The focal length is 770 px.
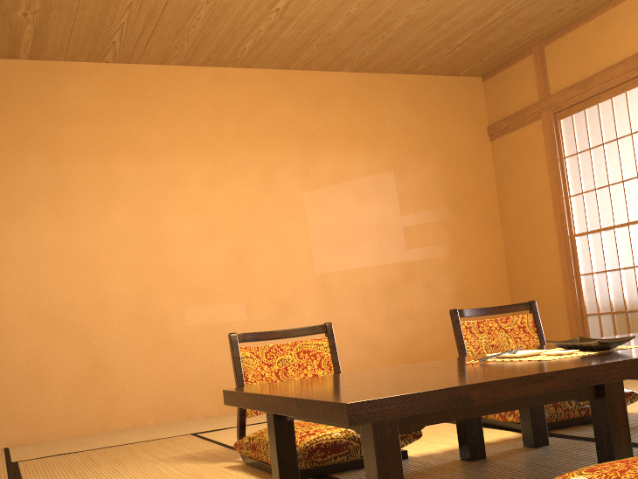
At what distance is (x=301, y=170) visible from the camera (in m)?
5.87

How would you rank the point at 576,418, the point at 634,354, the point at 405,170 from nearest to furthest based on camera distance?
the point at 634,354 < the point at 576,418 < the point at 405,170

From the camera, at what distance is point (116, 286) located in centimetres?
522

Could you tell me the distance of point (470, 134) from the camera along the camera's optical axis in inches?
257

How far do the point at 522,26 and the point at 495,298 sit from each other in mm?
2168

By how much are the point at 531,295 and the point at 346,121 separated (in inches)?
79.9

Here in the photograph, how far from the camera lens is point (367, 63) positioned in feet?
19.7

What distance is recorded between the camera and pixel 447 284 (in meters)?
6.22

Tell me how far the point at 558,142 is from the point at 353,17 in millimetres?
1881

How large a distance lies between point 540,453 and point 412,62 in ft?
13.1

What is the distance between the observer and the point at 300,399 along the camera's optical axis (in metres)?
1.92

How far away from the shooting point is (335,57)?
5.78m

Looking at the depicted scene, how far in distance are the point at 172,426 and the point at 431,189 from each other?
2.80 meters

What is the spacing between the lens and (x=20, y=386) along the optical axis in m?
4.90

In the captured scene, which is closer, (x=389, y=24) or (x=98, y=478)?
(x=98, y=478)

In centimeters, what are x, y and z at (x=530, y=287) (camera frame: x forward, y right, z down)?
(619, 170, 38)

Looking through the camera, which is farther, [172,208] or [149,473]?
[172,208]

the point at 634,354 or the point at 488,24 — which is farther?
the point at 488,24

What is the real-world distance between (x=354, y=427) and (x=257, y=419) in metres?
2.96

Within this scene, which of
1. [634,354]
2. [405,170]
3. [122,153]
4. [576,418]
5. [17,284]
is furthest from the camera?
[405,170]

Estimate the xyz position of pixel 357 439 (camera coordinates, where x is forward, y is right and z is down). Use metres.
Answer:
(2.79, 0.14, 0.72)

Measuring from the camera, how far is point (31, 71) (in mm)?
5221

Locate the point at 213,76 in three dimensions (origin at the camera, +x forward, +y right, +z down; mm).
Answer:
(5711, -767, -1187)
